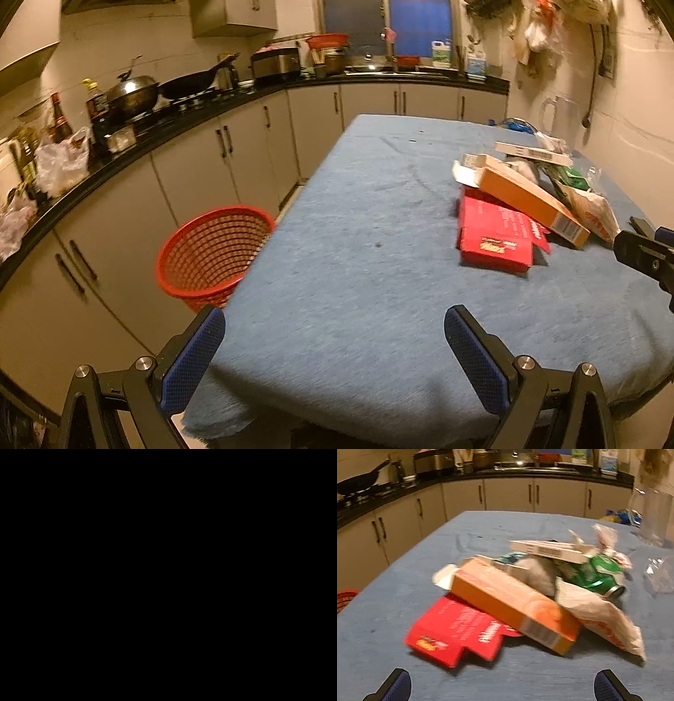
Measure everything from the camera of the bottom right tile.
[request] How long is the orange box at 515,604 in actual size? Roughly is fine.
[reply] around 16 cm
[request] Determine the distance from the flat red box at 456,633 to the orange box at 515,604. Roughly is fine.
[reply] It comes to 7 cm.
